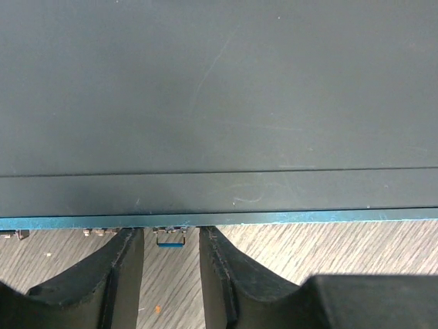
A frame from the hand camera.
Operator: Tell me the distance from the camera to the small blue plug located at (x=170, y=239). (in cm) Just the number.
Robot: 17
Operator: Would the tool's pointing direction hit within 4 centimeters of the small blue plug located at (x=170, y=239)? Yes or no?
Robot: yes
Operator: 1 centimeter forward along the gripper axis — would that still leave it short of the switch located at (x=156, y=100)? Yes or no?
Robot: yes
